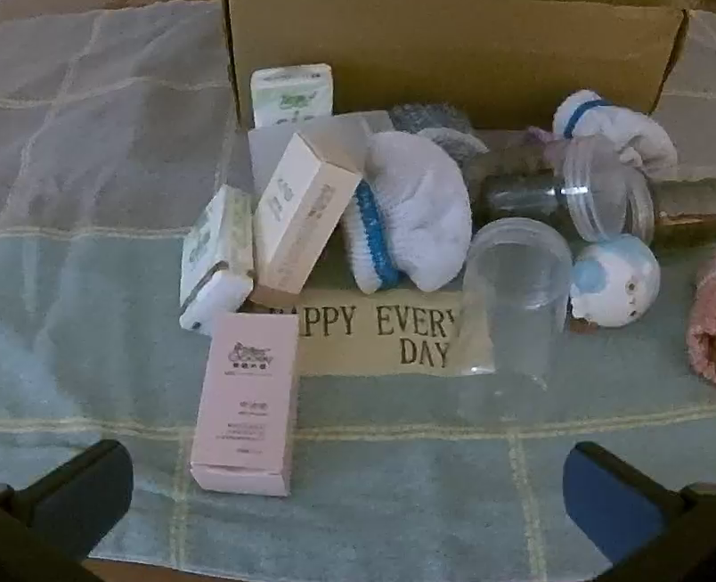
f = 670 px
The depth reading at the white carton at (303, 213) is twenty-nine centimetres.
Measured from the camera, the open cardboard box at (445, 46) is thirty-seven centimetres away.
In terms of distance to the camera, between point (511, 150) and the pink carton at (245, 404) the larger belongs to point (511, 150).
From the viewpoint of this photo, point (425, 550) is twenty-six centimetres away.
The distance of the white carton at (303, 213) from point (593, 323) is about fifteen centimetres.
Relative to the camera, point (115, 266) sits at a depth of thirty-five centimetres.
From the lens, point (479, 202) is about thirty-three centimetres away.
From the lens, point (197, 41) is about forty-nine centimetres away.
